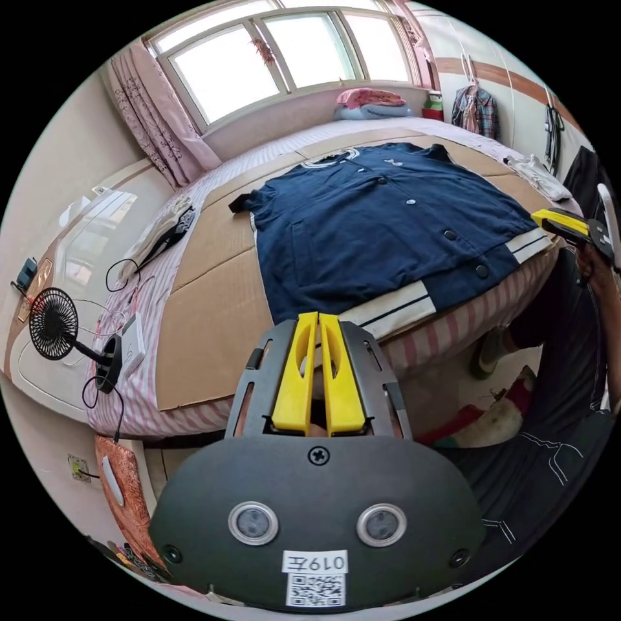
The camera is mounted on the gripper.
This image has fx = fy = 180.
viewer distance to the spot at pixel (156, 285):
55 cm
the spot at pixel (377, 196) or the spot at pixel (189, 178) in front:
the spot at pixel (377, 196)
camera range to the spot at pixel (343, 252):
32 cm
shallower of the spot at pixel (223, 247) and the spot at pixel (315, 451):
the spot at pixel (315, 451)
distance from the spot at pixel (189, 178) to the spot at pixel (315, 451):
289 cm
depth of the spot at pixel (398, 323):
25 cm
